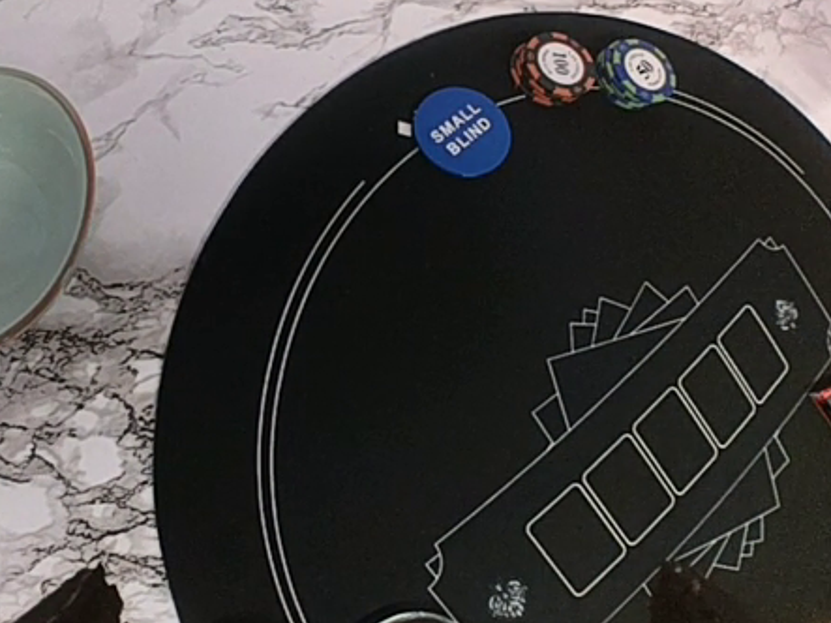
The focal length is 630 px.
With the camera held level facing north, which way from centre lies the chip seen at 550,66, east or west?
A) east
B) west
A
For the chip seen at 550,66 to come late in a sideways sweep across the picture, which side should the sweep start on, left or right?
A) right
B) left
B
